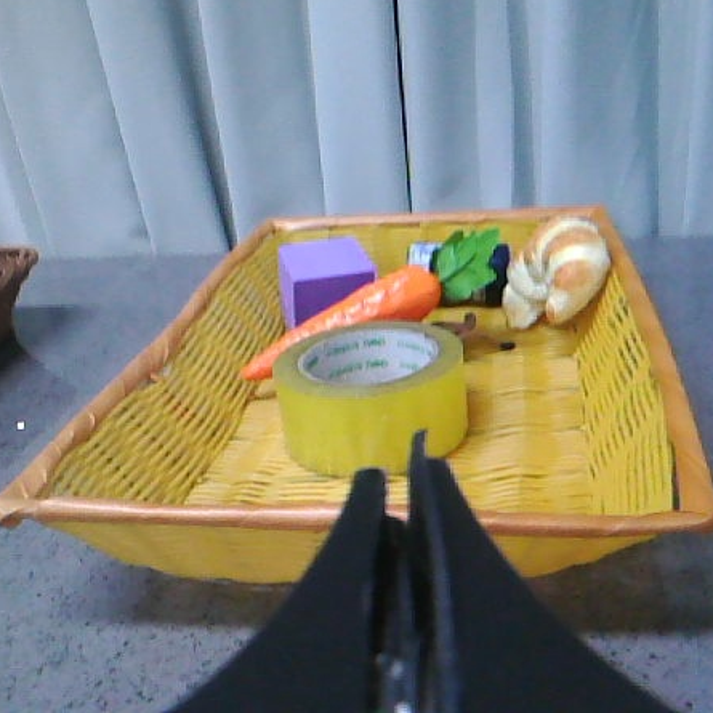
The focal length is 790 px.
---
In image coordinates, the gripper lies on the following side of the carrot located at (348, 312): right.
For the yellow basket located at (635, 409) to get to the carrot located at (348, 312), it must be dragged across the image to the left.
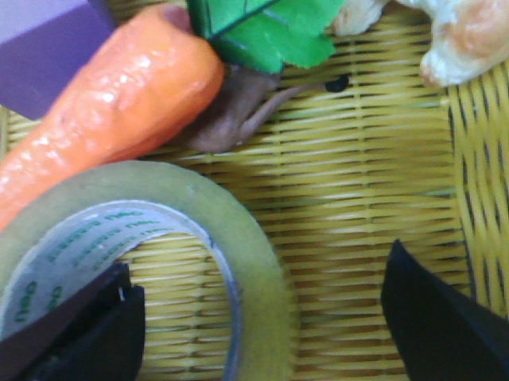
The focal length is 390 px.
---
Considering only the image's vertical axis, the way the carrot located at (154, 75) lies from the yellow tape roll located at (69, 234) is up.
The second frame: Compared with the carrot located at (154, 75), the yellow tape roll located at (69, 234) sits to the left in the photo.
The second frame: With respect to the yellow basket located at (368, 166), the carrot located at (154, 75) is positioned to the left in the frame.
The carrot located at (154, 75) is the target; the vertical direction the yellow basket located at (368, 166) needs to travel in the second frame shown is up.
